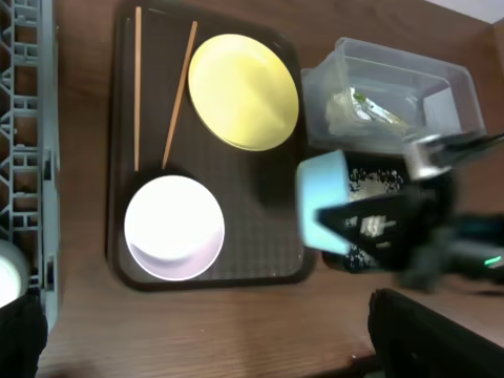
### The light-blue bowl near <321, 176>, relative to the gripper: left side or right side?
right

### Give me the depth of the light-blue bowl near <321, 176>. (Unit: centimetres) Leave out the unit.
35.4

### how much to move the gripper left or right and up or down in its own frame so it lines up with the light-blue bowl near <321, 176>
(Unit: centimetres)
12.4 to the right / 7.2 down

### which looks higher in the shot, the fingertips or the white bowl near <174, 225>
the white bowl near <174, 225>

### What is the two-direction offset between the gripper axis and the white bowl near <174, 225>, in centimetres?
3.4 to the left / 15.8 down

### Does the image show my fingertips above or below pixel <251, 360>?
above

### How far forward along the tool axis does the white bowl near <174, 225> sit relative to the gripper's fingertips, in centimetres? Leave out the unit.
29.7

